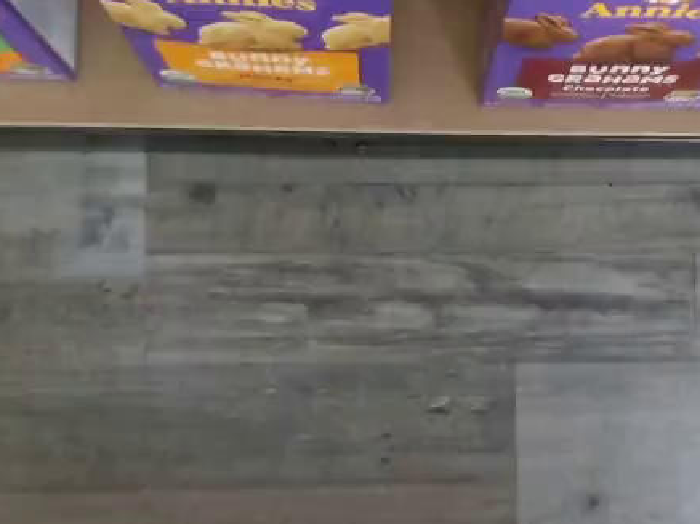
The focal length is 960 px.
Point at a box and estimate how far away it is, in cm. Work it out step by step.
Location: (279, 45)
Opposite edges: (135, 49), (388, 49)
Apparent span = 388 - 135 = 253 px
Actual span: about 13.6 cm
Depth = focal length * actual span / apparent span = 960 * 13.6 / 253 = 51.6 cm
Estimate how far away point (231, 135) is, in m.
0.65
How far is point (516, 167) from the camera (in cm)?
66.1
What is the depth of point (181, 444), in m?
0.64
